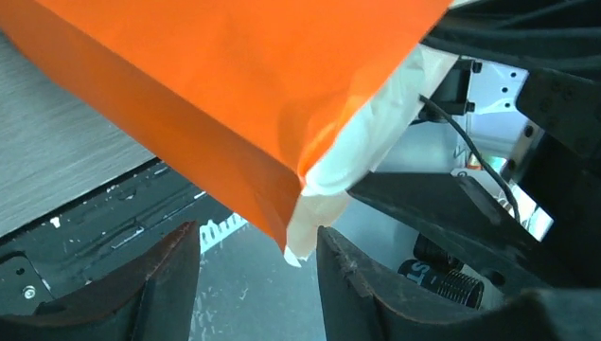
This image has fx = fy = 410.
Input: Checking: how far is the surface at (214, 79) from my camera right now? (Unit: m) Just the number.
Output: 0.137
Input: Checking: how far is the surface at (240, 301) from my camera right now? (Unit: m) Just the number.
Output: 0.530
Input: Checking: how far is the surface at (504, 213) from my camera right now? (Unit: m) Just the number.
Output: 0.207
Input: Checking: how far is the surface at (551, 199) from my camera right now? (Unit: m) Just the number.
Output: 0.196
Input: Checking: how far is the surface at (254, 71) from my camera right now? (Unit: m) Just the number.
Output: 0.134
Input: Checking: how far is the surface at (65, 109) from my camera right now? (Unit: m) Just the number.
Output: 0.327
